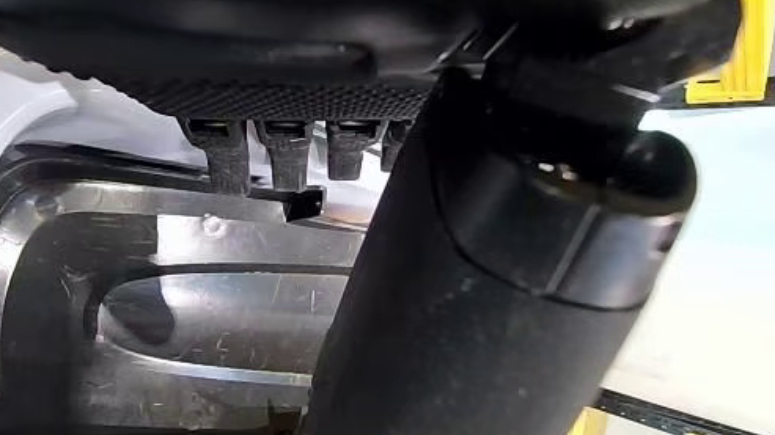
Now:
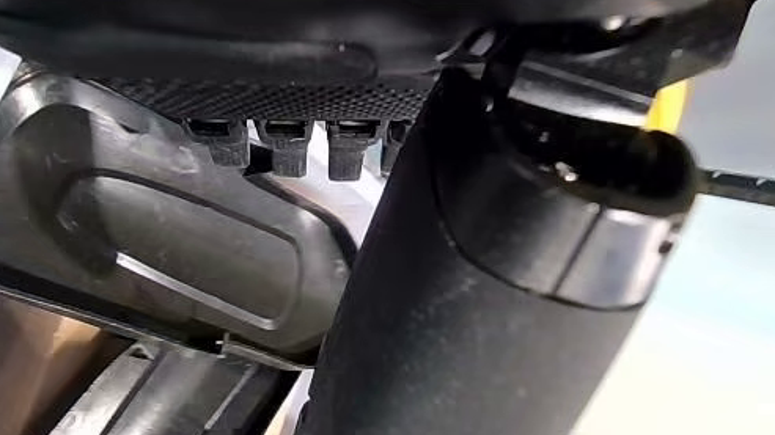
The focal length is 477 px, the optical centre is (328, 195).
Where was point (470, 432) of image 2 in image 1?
moved
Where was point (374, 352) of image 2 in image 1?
on the gripper
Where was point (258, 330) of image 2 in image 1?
hidden
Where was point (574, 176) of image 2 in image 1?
on the gripper
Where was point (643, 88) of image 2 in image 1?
on the gripper
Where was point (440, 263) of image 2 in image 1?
on the gripper
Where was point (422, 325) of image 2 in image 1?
on the gripper
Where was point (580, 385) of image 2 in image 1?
on the gripper
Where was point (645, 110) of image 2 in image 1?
on the gripper
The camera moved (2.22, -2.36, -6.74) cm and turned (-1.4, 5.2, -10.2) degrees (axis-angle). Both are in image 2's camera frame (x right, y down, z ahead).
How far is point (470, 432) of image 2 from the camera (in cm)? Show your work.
Same point in image 1: it moved, so can't triangulate
Depth ≈ 7.7 cm
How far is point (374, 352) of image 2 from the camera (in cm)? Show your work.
Same point in image 1: it moves with the camera, so can't triangulate
Depth ≈ 7.9 cm
